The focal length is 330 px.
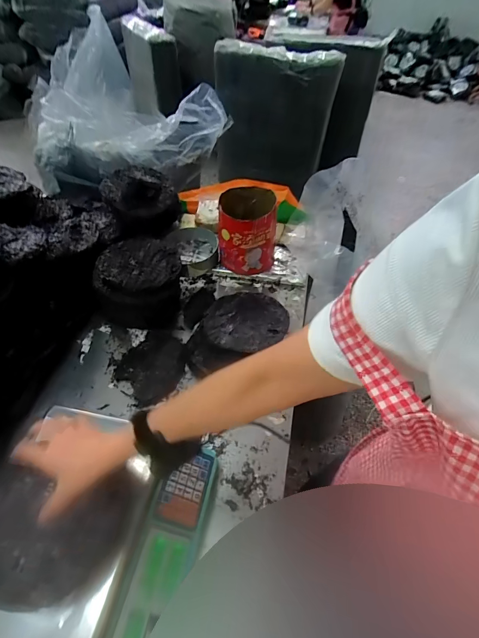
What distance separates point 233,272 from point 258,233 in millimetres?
157

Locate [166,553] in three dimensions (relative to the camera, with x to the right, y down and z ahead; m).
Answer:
(-0.112, 0.358, 0.510)

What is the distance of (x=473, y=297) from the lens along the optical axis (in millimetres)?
191

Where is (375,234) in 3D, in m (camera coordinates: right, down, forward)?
(0.467, -0.290, 1.145)

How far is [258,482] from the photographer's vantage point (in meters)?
0.62

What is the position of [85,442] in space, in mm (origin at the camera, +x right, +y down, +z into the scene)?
(-200, 160, 434)

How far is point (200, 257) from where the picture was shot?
101.9cm

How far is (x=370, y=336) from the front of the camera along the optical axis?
0.24 metres

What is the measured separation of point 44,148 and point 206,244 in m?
0.65

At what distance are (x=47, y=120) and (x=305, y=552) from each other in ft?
4.84

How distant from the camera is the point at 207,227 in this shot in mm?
1014

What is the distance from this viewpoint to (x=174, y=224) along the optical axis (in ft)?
3.51

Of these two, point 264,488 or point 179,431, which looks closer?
point 179,431

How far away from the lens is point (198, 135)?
122.7 centimetres

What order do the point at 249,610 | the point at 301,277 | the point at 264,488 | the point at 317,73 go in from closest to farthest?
the point at 249,610, the point at 264,488, the point at 301,277, the point at 317,73

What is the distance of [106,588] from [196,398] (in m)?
0.31

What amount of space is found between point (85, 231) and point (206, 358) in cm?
49.2

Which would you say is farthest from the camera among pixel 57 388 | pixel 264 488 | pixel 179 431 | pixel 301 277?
pixel 301 277

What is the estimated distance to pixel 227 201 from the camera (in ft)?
3.09

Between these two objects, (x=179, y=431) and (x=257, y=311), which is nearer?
(x=179, y=431)

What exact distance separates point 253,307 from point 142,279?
0.28 metres

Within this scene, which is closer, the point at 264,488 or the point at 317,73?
the point at 264,488

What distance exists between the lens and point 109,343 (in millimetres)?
834
